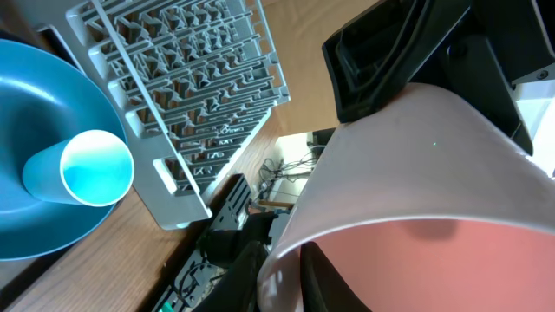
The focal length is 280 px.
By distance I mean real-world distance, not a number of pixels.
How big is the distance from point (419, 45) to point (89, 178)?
13.54 inches

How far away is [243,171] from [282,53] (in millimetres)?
392

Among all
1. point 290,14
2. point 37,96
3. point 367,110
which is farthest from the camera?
point 290,14

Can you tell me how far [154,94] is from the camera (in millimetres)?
469

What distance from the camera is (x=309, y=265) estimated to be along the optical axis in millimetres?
75

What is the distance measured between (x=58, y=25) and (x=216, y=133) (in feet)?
0.787

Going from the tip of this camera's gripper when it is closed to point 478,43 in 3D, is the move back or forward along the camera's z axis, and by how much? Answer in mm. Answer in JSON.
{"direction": "forward", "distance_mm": 34}

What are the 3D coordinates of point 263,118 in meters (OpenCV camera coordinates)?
(-0.043, -0.100, 0.739)

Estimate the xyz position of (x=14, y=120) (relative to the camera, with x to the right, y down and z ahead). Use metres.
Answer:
(-0.273, -0.037, 0.287)

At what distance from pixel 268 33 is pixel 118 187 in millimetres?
569

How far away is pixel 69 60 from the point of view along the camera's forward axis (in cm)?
32.1

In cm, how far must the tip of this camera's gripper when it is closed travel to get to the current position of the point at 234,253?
39.3

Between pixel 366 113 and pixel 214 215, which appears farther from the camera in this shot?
pixel 214 215

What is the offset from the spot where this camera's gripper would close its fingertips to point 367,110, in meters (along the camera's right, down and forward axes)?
(0.033, -0.050, 0.006)

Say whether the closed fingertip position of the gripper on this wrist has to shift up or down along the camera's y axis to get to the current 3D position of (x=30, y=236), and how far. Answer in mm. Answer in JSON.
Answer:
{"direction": "down", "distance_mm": 44}

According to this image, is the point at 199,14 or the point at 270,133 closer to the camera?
the point at 199,14

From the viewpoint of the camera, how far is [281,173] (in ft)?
10.204

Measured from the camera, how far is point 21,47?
26.3 cm

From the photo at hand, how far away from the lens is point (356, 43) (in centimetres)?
13.9

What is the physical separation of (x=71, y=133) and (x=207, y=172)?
24.7cm

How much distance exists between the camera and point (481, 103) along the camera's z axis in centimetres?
14.0

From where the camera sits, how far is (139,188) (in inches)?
16.13

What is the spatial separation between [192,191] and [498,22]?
0.366 m

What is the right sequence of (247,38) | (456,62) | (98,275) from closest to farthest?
1. (456,62)
2. (98,275)
3. (247,38)

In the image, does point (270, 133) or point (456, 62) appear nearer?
point (456, 62)

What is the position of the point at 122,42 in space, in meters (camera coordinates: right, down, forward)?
(-0.227, -0.166, 0.404)

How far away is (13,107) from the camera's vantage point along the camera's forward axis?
0.941ft
